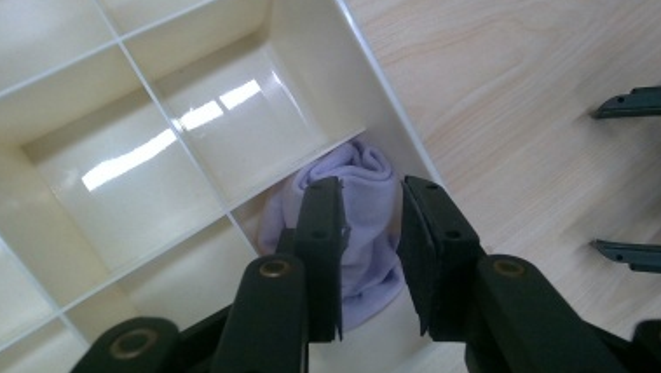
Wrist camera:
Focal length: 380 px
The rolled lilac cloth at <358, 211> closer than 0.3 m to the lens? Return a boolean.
true
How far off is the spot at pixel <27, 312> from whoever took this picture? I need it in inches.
The depth is 6.0 in.
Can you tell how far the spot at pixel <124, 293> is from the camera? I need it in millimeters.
That's 162 mm.
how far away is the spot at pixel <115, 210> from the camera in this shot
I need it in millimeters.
Its depth is about 160 mm.
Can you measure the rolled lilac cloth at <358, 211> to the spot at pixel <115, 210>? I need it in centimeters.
I get 10.3 cm.
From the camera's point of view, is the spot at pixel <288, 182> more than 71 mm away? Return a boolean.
true
